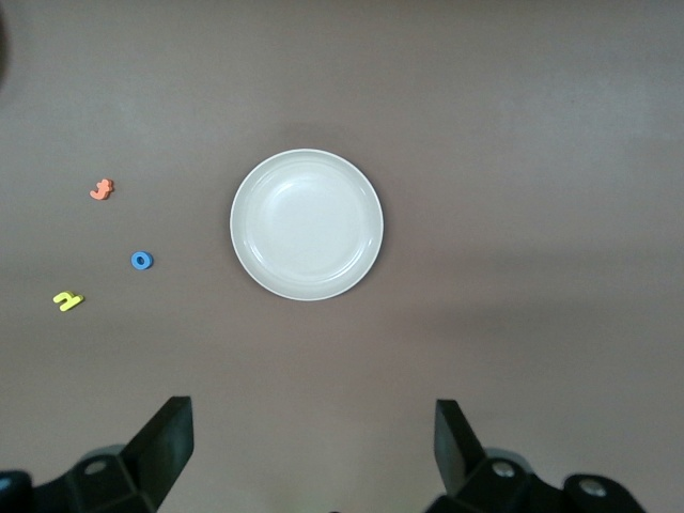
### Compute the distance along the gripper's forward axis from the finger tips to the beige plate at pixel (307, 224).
40.0 centimeters.

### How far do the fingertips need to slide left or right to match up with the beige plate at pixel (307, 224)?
Close to 3.5 centimeters to the left.

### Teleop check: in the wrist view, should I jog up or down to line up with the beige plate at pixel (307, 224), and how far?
Estimate: 5.8 centimeters up.

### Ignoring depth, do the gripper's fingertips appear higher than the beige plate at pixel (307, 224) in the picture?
No.

